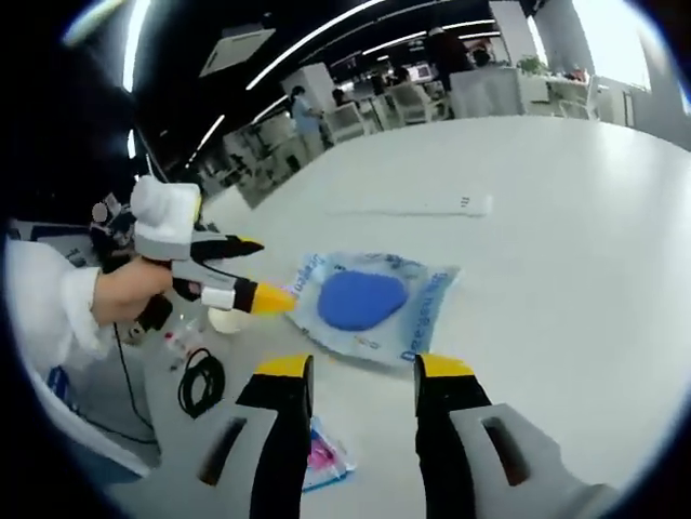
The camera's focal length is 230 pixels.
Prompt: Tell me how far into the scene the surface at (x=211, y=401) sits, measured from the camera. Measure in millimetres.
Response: roughly 212 millimeters

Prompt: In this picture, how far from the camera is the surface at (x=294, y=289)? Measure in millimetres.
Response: roughly 298 millimeters

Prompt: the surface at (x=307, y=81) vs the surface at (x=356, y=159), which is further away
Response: the surface at (x=307, y=81)

